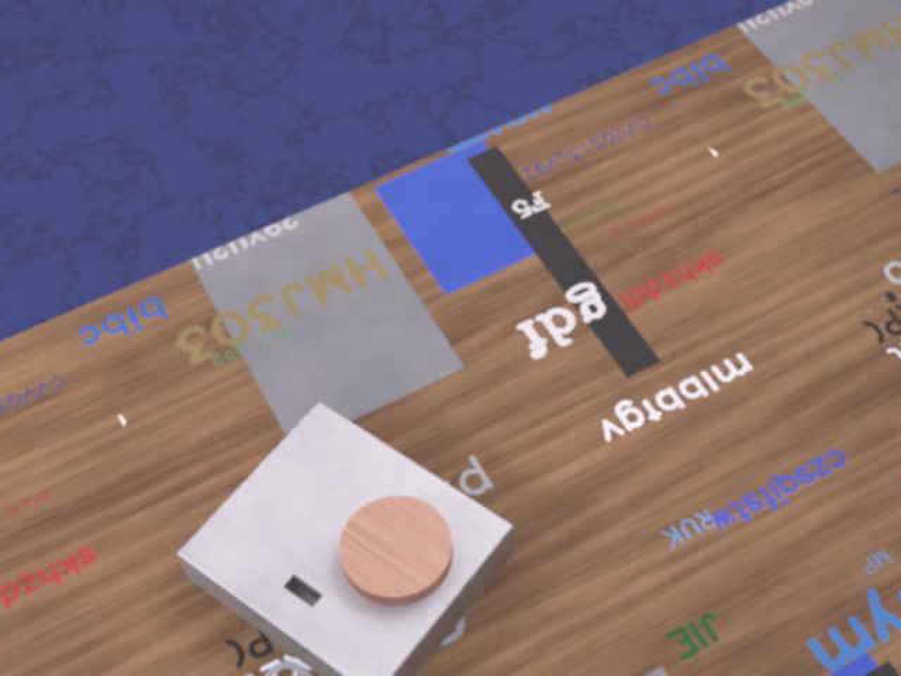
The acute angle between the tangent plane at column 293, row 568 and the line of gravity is 89°.
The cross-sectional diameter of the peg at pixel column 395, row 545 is 3.8 centimetres.
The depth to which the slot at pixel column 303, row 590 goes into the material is 0.9 centimetres.
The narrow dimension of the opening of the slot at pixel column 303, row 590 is 0.6 centimetres.
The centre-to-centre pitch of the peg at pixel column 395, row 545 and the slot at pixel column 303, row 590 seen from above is 3.4 centimetres.
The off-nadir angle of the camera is 35°.
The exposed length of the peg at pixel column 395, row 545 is 0.7 centimetres.
